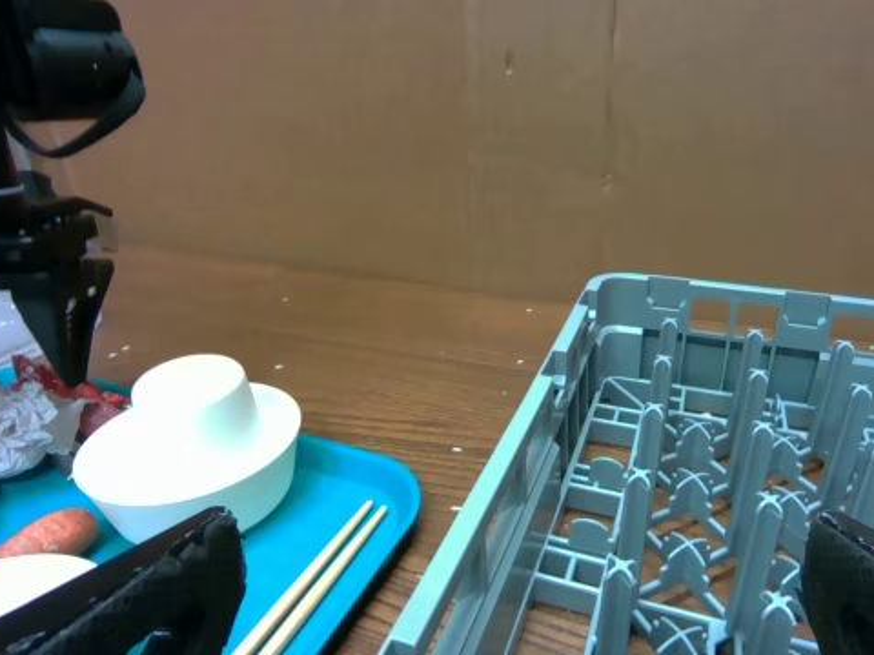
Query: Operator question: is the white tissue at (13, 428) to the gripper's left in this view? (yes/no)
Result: Yes.
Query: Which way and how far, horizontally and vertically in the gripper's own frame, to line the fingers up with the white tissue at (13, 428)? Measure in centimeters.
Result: Left by 32 centimeters, down by 14 centimeters.
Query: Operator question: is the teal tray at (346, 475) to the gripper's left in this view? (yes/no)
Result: Yes.
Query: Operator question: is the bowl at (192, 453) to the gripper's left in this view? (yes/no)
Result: Yes.
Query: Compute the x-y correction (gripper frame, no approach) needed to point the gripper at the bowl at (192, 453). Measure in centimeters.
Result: Left by 18 centimeters, down by 12 centimeters.
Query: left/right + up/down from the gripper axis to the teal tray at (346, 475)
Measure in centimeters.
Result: Left by 12 centimeters, down by 18 centimeters.
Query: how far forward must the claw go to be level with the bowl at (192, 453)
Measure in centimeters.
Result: 19 centimeters.
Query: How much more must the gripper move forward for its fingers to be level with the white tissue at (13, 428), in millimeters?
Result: 233 millimeters.
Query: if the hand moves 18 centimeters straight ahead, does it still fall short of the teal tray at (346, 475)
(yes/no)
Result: Yes.
